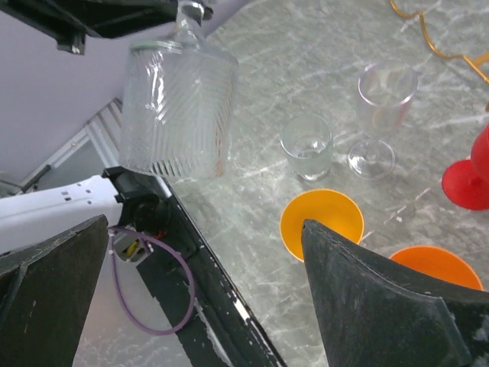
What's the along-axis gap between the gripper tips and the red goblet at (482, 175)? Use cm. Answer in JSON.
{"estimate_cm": 15.3}

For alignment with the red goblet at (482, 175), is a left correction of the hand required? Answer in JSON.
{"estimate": false}

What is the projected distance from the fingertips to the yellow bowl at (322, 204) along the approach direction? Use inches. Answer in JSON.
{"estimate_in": 5.6}

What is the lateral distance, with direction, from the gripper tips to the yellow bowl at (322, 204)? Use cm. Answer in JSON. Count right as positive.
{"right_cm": 12.8}

